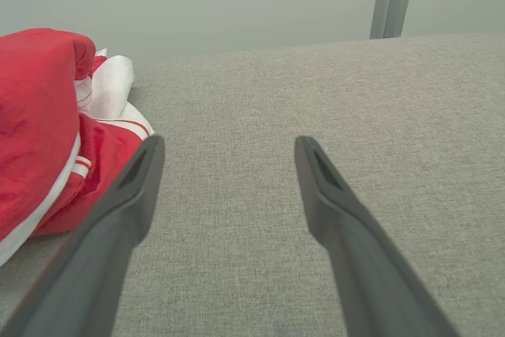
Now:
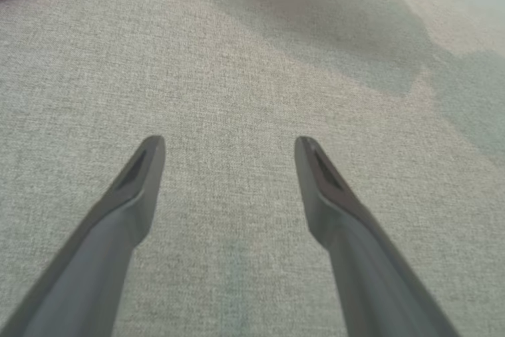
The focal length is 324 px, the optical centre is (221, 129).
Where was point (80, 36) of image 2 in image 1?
[170, 246]
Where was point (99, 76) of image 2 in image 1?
[193, 292]
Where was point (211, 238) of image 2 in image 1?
out of view
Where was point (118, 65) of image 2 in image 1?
[208, 273]
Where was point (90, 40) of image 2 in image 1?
[179, 248]
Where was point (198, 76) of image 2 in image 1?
[286, 266]
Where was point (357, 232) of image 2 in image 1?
on the gripper
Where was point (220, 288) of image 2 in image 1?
out of view
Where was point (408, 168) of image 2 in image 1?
out of view
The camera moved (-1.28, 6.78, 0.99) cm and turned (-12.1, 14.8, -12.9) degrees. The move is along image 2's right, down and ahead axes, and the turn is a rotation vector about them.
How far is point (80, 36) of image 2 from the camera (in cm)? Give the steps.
Match in image 1: (170, 246)
Lens distortion: small
Corrected for the turn = (170, 246) rotated by (12.1, -14.8, 12.9) degrees = (65, 156)
Shift in y = 156 − 36 = 120 px
Pixels from centre = 156 − 129 = 27 px
Depth = (focal length × move down − pixels from centre × move ahead) / shift = (324 × 6.78 − 27 × 0.99) / 120 = (2196.72 − 26.73) / 120 = 2169.99 / 120 = 18.1 cm
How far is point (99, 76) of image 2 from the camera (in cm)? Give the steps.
Match in image 1: (193, 292)
Lens distortion: small
Corrected for the turn = (193, 292) rotated by (12.1, -14.8, 12.9) degrees = (82, 202)
Shift in y = 202 − 76 = 126 px
Pixels from centre = 202 − 129 = 73 px
Depth = (focal length × move down − pixels from centre × move ahead) / shift = (324 × 6.78 − 73 × 0.99) / 126 = (2196.72 − 72.27) / 126 = 2124.45 / 126 = 16.9 cm
